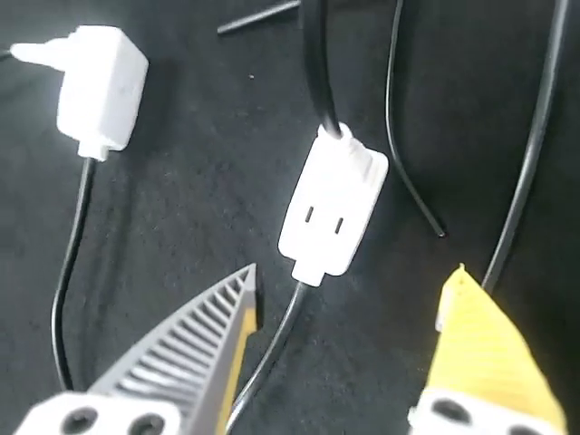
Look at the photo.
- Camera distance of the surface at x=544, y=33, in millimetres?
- The surface at x=544, y=33 lies at roughly 163 mm from the camera.
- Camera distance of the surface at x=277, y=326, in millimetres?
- The surface at x=277, y=326 lies at roughly 176 mm from the camera.
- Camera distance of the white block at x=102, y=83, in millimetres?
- The white block at x=102, y=83 lies at roughly 181 mm from the camera.
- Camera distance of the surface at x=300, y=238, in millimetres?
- The surface at x=300, y=238 lies at roughly 155 mm from the camera.
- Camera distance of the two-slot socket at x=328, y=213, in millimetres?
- The two-slot socket at x=328, y=213 lies at roughly 151 mm from the camera.
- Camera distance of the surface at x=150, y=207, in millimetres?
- The surface at x=150, y=207 lies at roughly 194 mm from the camera.
